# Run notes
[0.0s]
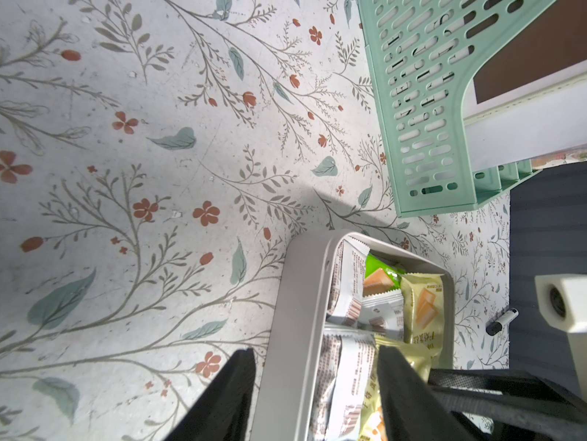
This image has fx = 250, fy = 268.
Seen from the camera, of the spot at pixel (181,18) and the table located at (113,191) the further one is the spot at pixel (181,18).
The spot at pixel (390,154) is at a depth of 29.3 cm.
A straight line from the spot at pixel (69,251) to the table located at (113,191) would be 3.6 cm long.
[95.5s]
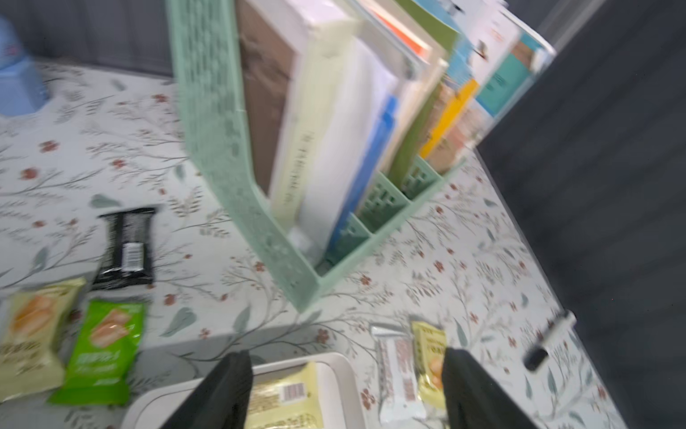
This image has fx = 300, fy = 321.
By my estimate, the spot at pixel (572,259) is 56.6 cm from the camera.
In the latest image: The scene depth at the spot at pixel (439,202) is 53.7 cm.
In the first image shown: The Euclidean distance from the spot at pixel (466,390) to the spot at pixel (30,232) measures 26.7 cm.
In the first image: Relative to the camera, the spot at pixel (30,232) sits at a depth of 13.2 cm.
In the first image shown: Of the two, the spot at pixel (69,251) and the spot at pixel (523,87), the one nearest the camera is the spot at pixel (69,251).
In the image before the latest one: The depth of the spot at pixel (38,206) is 13.4 cm.
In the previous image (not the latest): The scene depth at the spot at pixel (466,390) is 15.8 cm.
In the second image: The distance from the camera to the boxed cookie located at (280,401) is 29.1 cm.
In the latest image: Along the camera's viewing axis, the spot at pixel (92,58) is 45.0 cm out.
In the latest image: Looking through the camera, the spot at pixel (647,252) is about 46.8 cm away.
